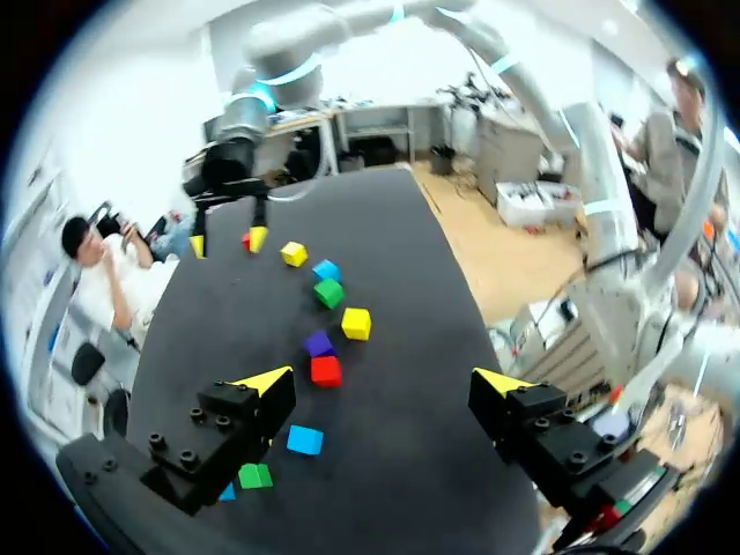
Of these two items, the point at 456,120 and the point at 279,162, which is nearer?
the point at 456,120

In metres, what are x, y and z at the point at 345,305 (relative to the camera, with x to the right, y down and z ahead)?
(-0.055, 0.036, 0.368)

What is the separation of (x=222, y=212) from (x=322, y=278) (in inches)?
22.03

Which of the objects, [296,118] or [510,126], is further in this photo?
[296,118]

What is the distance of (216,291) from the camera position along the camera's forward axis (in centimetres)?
41.5

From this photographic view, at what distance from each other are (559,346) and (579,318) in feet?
0.365

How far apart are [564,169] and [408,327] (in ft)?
7.542

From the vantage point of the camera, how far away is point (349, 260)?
17.08 inches

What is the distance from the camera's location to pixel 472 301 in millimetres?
351

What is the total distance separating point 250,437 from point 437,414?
0.799ft

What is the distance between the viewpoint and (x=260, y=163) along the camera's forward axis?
2.429m

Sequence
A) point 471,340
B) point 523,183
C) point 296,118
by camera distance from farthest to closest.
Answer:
point 296,118 → point 523,183 → point 471,340

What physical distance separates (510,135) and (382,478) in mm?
1949

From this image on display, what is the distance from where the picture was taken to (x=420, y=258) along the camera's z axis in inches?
16.58

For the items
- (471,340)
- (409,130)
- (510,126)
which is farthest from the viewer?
(409,130)

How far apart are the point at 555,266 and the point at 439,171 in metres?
1.505

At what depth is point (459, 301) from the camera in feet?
1.162

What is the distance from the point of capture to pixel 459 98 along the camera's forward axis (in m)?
1.718

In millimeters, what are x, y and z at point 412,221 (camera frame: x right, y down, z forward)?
(65, -127, 496)

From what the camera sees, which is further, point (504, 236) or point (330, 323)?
point (504, 236)

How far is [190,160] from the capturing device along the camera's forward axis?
1.858m

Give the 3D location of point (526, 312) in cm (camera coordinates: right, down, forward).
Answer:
(55.9, 11.7, 81.3)

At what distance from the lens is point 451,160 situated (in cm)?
217.1
